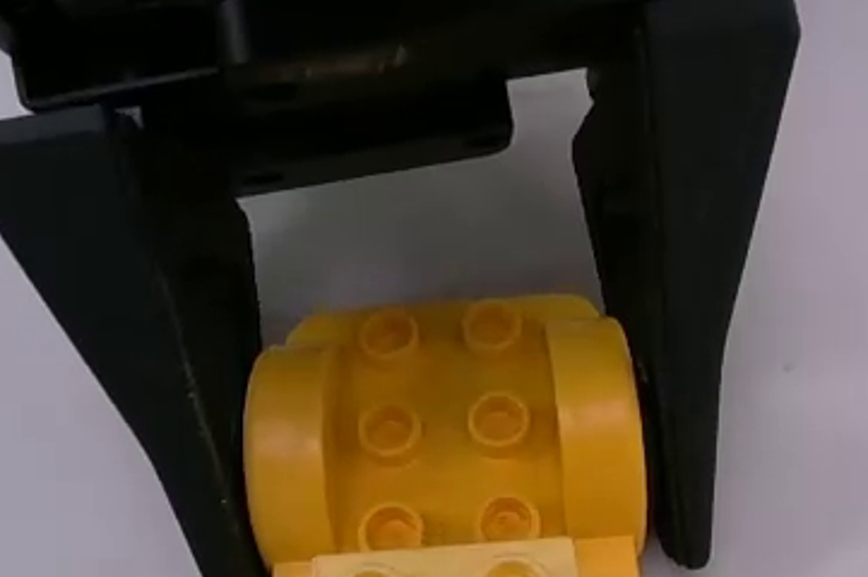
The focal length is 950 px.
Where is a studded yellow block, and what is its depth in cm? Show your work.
Position in the image: (438, 424)
Edge pixels: (246, 439), (638, 418)
Size in the image = √((638 - 246)² + (439 - 418)²) = 393 px
Actual size ≈ 5.1 cm
Distance from the camera = focal length × actual size / size in the image = 950 × 5.1 / 393 = 12.3 cm
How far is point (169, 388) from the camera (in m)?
0.12
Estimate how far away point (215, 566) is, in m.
0.13
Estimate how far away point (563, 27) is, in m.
0.11
